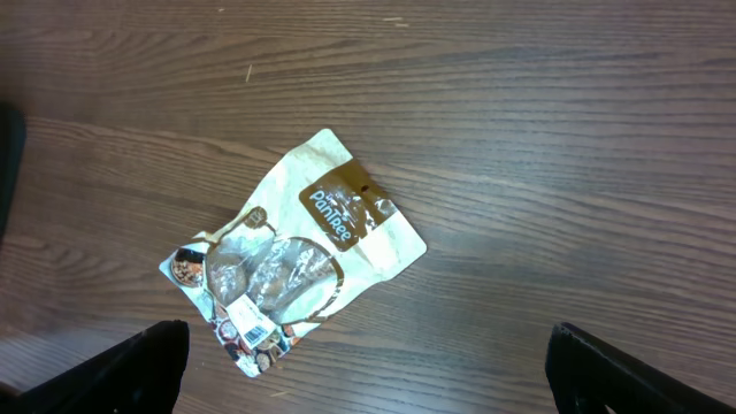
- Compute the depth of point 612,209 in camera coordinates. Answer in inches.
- 12.0 inches
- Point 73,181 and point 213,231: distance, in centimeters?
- 23.1 centimeters
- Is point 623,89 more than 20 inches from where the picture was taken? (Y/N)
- N
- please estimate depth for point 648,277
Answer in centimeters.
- 29.4 centimeters
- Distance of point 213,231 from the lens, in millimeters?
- 414 millimeters
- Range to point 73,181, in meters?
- 0.482 meters
